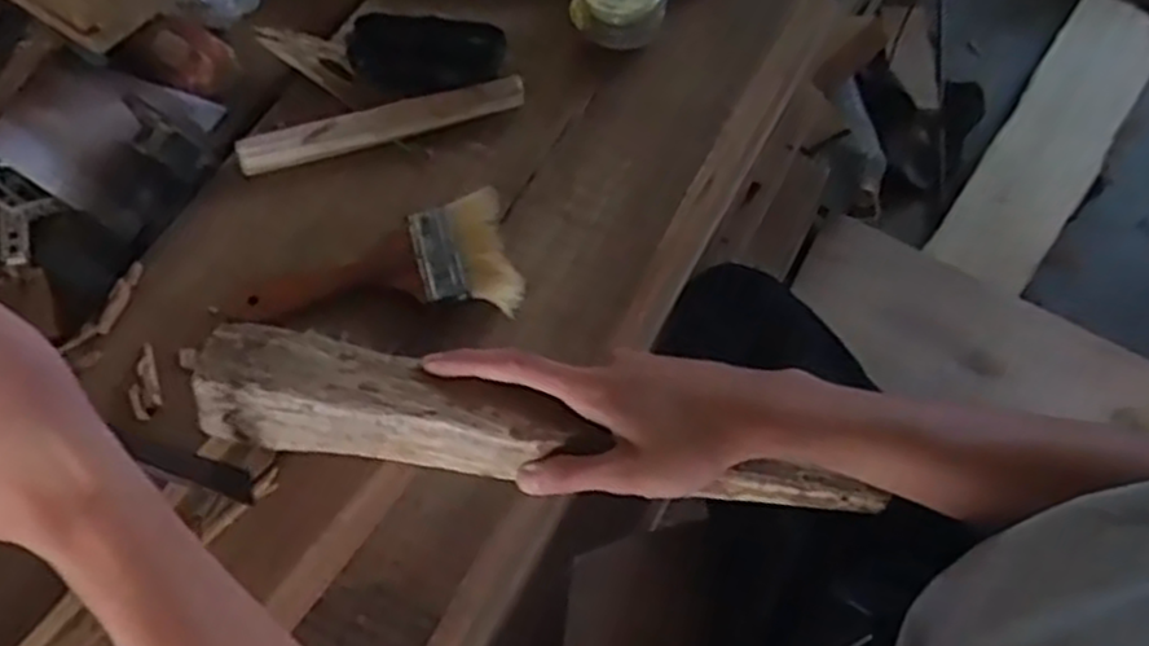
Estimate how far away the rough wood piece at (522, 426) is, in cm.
50.6
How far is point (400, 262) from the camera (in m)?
0.58
